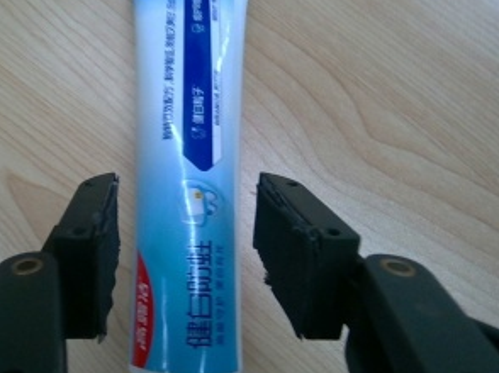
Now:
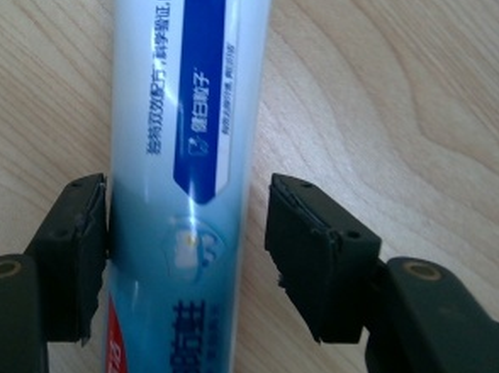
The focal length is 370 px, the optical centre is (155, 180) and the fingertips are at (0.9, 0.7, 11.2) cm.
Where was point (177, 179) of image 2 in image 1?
[185, 154]
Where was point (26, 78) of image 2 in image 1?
[71, 113]
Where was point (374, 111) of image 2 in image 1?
[331, 122]
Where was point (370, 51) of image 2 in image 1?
[321, 82]
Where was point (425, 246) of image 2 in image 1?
[391, 223]
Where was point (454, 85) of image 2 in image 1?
[387, 102]
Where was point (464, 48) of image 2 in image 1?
[388, 77]
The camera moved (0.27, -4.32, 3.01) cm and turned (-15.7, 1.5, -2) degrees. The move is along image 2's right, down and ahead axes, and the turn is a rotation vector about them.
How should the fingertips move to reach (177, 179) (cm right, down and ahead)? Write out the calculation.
In image 1: (185, 154)
Lens distortion: small
With the camera's turn undone = (185, 154) rotated by (15.7, -1.5, 2) degrees = (179, 49)
Parallax in y = 49 - 179 = -130 px
Pixels from centre = 49 - 180 = -131 px
Depth = (focal length * move down - pixels from centre * move ahead) / parallax = (370 * (-4.32) - (-131) * 3.01) / (-130) = (-1598.4 - (-394.31)) / (-130) = -1204.09 / (-130) = 9.3 cm
Right of the camera = (x - centre x) * depth / focal length = (177 - 155) * 9.3 / 370 = 0.6 cm
Down from the camera = (y - centre y) * depth / focal length = (179 - 180) * 9.3 / 370 = 0.0 cm
From the fingertips = (right, down, depth) - fingertips = (0.6, 0.0, 9.3) - (0.9, 0.7, 11.2) = (-0.3, -0.7, -1.9) cm
If I closed now, would that point be between the fingertips? maybe
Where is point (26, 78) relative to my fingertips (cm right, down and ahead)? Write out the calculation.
In image 1: (71, 113)
Lens distortion: small
With the camera's turn undone = (71, 113) rotated by (15.7, -1.5, 2) degrees = (57, -5)
Parallax in y = -5 - 78 = -83 px
Pixels from centre = -5 - 180 = -185 px
Depth = (focal length * move down - pixels from centre * move ahead) / parallax = (370 * (-4.32) - (-185) * 3.01) / (-83) = (-1598.4 - (-556.85)) / (-83) = -1041.55 / (-83) = 12.5 cm
Right of the camera = (x - centre x) * depth / focal length = (26 - 155) * 12.5 / 370 = -4.4 cm
Down from the camera = (y - centre y) * depth / focal length = (78 - 180) * 12.5 / 370 = -3.4 cm
From the fingertips = (right, down, depth) - fingertips = (-4.4, -3.4, 12.5) - (0.9, 0.7, 11.2) = (-5.3, -4.1, 1.3) cm
If I closed now, would that point be between the fingertips? no
